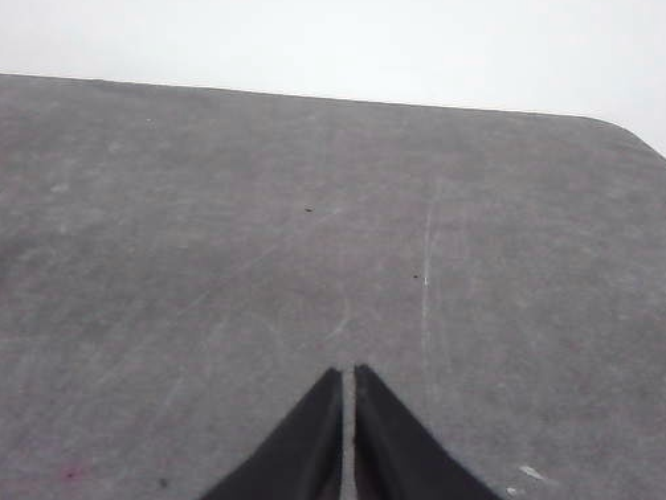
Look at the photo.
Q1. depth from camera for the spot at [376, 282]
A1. roughly 38.0 cm

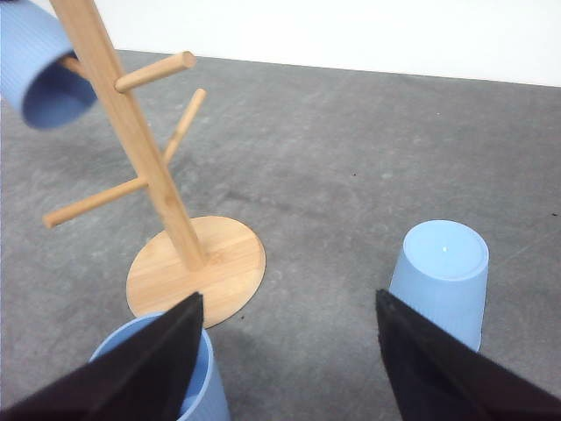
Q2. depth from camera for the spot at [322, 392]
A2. roughly 32.6 cm

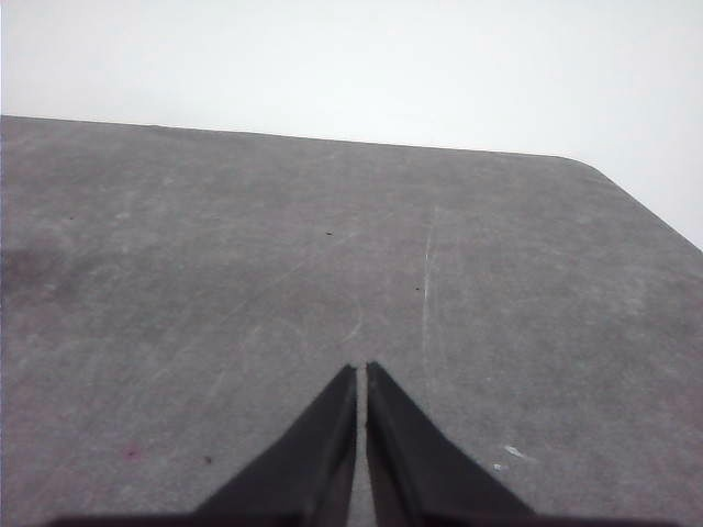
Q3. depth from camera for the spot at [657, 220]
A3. roughly 55.9 cm

